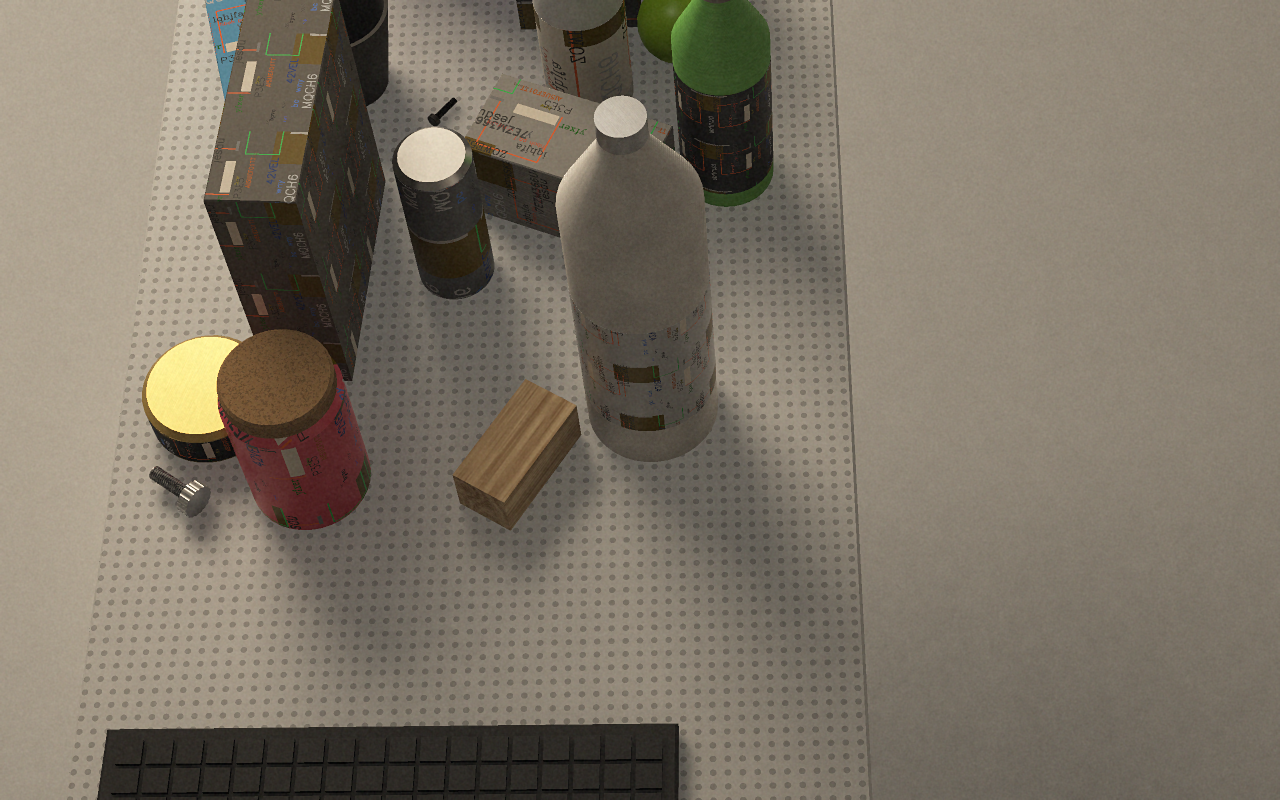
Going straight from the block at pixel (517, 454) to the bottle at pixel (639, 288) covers 19 cm.
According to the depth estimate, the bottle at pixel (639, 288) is 139 cm from the camera.
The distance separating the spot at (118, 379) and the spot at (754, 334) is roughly 112 cm.
